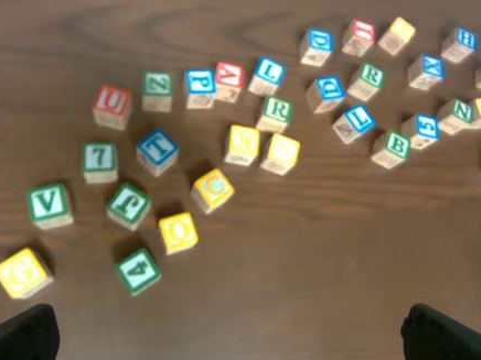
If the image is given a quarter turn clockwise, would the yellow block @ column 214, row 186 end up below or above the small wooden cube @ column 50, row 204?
below
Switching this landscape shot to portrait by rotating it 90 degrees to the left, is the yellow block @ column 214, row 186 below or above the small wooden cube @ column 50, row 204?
above
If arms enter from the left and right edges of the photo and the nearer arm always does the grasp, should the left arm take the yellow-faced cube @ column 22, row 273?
yes
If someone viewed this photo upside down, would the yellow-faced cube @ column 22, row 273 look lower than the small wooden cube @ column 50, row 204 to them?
no
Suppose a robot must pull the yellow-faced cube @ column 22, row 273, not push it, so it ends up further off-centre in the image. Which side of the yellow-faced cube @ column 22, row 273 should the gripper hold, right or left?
left
